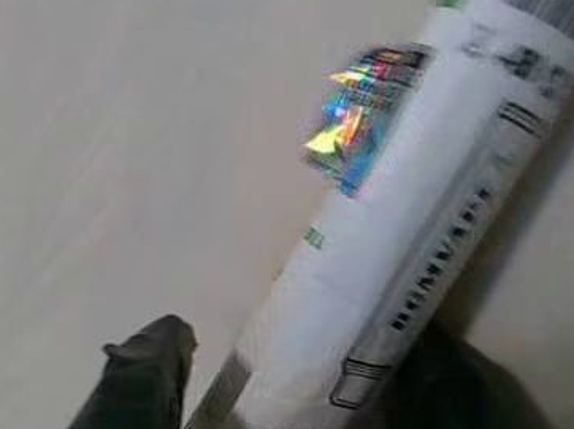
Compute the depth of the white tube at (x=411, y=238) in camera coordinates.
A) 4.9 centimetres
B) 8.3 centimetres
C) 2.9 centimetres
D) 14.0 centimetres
B)

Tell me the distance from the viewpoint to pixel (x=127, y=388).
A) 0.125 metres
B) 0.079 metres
B)

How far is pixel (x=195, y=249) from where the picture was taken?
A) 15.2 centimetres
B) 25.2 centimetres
A)

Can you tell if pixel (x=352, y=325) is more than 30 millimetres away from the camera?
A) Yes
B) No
A)

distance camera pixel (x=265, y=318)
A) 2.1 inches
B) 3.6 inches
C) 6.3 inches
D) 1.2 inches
B)

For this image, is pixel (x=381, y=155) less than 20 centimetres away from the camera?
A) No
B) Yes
B)

